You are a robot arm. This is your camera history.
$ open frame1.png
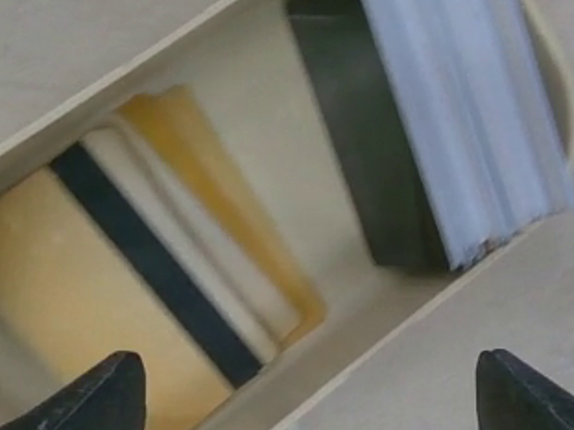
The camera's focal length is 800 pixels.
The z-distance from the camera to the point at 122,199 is 23.6 cm.
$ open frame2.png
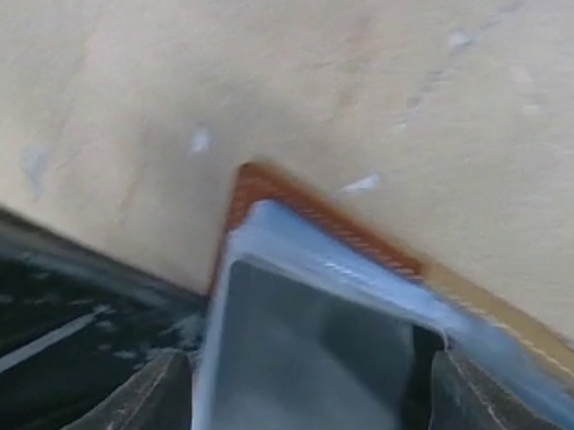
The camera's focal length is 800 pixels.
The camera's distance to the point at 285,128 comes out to 19.0 cm.
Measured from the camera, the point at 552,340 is 14.5 cm away.
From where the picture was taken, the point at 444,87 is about 16.0 cm away.
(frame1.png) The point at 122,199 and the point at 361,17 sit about 8.5 cm from each other.
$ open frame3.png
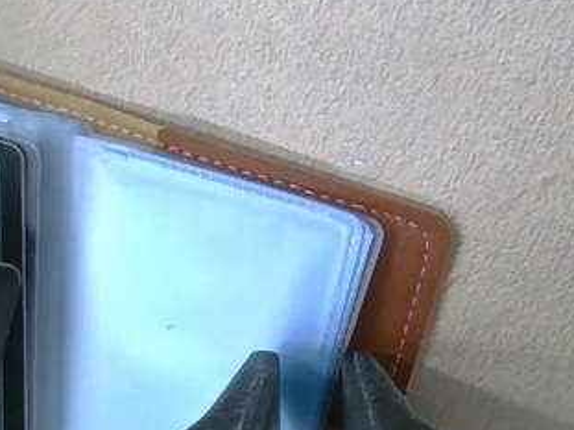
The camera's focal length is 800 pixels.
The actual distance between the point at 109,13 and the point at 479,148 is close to 7.4 cm.
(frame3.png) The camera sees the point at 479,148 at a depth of 13.4 cm.
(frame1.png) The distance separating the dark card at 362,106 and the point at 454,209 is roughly 4.6 cm.
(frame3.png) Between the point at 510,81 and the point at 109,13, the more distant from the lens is the point at 109,13.
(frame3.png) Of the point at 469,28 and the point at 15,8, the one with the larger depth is the point at 15,8.
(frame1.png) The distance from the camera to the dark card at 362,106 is 23.7 cm.
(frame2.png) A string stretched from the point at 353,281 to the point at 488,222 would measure 3.2 cm.
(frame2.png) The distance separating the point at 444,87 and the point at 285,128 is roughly 4.4 cm.
